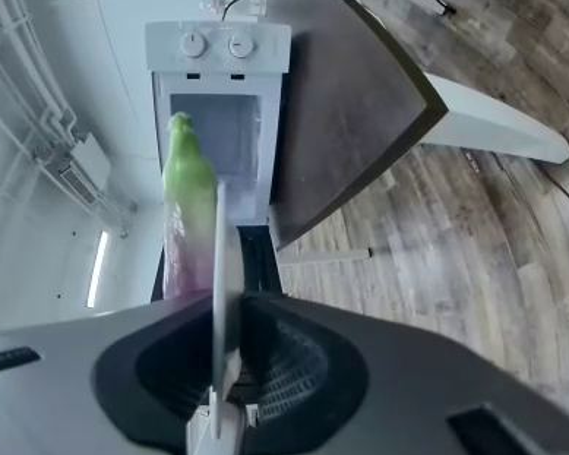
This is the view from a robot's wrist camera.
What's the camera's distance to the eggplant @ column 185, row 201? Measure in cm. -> Maybe 10.0 centimeters.
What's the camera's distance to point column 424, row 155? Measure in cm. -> Maybe 91.4 centimeters.
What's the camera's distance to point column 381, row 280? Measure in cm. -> Maybe 130.2 centimeters.
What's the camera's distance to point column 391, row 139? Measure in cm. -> Maybe 16.0 centimeters.
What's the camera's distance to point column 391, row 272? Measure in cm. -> Maybe 121.6 centimeters.
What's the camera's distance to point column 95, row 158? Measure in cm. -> Maybe 242.8 centimeters.
